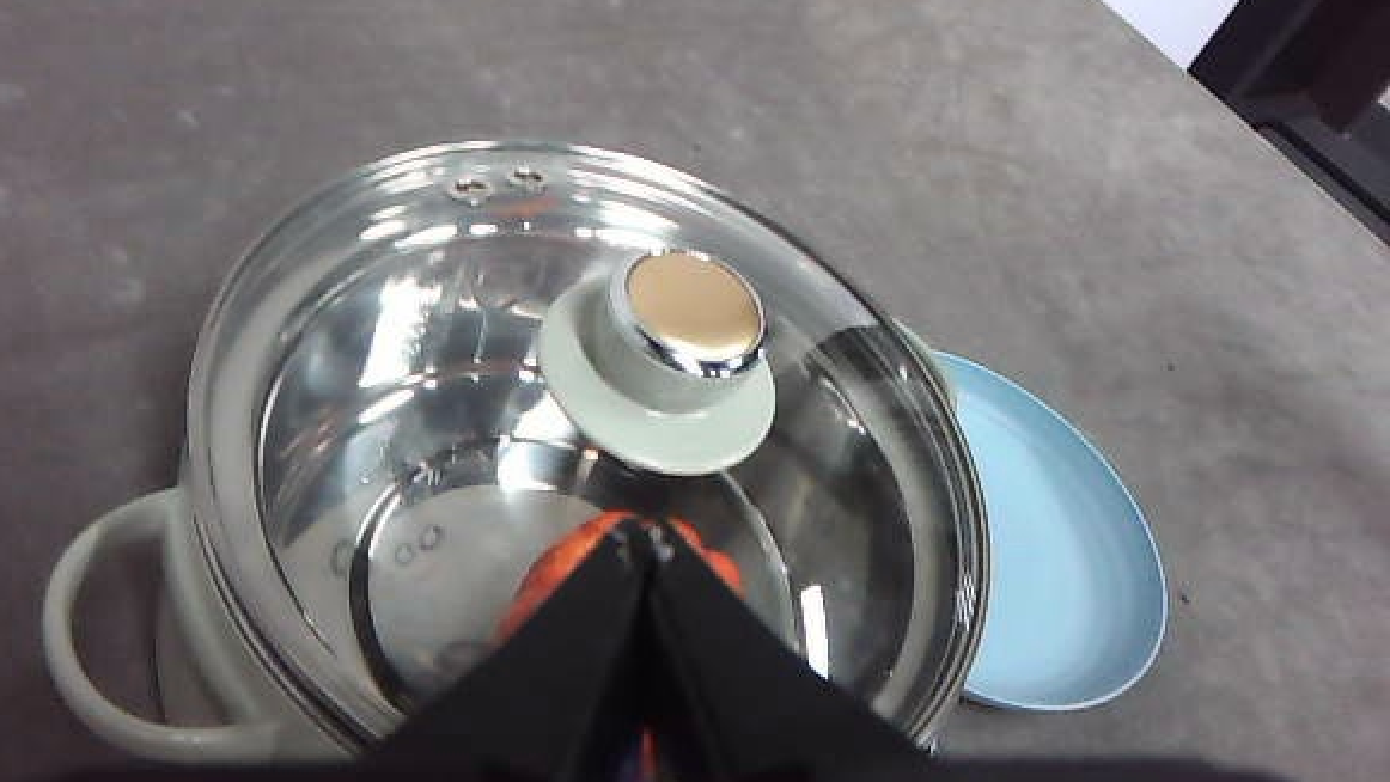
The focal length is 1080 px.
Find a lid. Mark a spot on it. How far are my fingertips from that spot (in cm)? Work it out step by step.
Where the fingertips would meet: pixel (642, 553), depth: about 13.3 cm
Lid: pixel (398, 441), depth: about 35.8 cm
Forward = object depth - fingertip depth = 35.8 - 13.3 = 22.5 cm
Right of the fingertips: about -8.0 cm
Down from the fingertips: about 0.9 cm
Distance = sqrt(forward^2 + right^2 + down^2) = sqrt(22.5^2 + (-8.0)^2 + 0.9^2) = 23.9 cm
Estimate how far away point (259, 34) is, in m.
0.631
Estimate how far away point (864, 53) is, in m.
0.863
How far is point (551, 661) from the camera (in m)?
0.094
